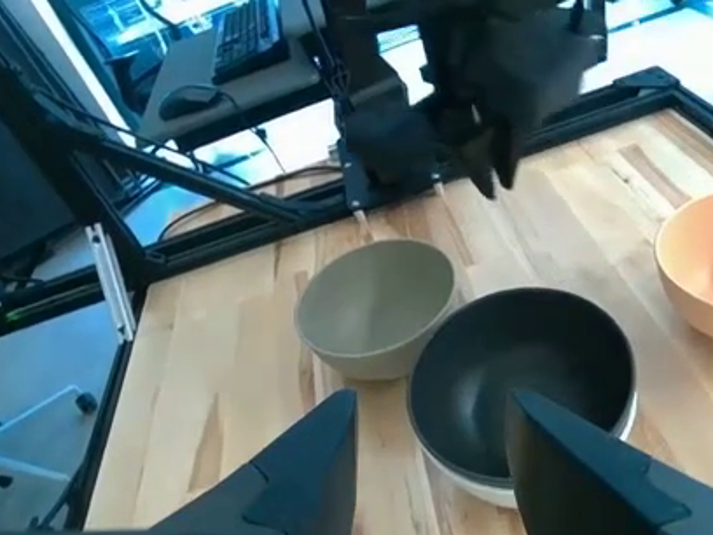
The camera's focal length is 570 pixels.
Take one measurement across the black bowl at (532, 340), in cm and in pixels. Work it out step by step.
Real size ≈ 15.3 cm
Opposite edges: (417, 431), (621, 331)
Size in the image = √((621 - 417)² + (431 - 331)²) = 227 px
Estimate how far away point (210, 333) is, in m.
0.666
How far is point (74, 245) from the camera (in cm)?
301.8
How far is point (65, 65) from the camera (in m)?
3.106
